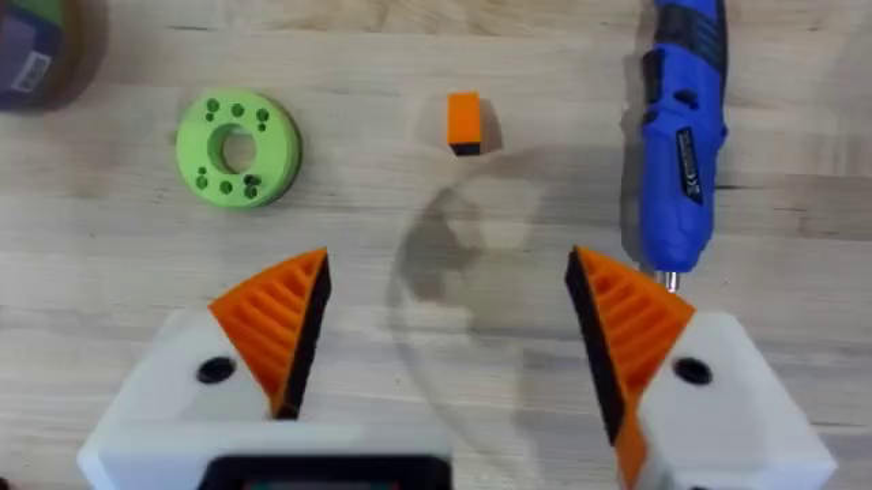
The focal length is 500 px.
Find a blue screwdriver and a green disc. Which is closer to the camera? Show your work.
Blue screwdriver: pixel (686, 60), depth ≈ 32.5 cm
Green disc: pixel (228, 109), depth ≈ 36.6 cm
Depths: 32.5 < 36.6
Answer: blue screwdriver
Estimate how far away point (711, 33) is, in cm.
32.4
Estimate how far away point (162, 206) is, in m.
0.398
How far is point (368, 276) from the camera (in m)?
0.390
